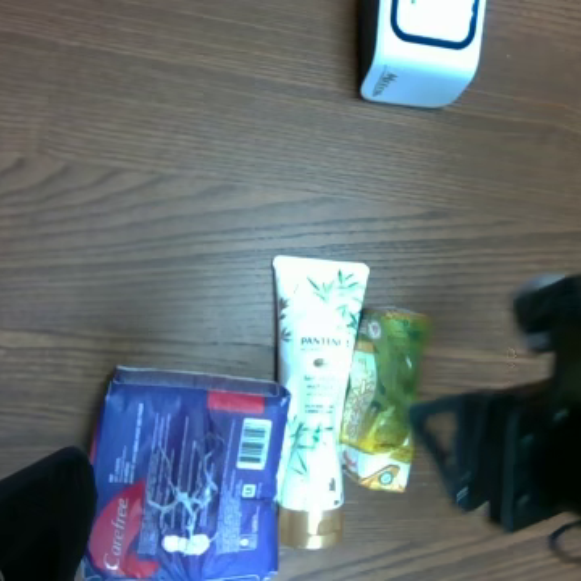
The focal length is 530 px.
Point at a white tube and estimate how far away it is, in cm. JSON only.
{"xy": [320, 284], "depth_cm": 41.2}
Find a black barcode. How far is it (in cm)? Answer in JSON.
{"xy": [252, 454], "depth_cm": 34.8}
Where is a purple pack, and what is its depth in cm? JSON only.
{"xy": [188, 443], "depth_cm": 33.4}
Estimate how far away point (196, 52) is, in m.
0.41
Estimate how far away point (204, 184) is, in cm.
40.7
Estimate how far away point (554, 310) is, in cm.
27.3
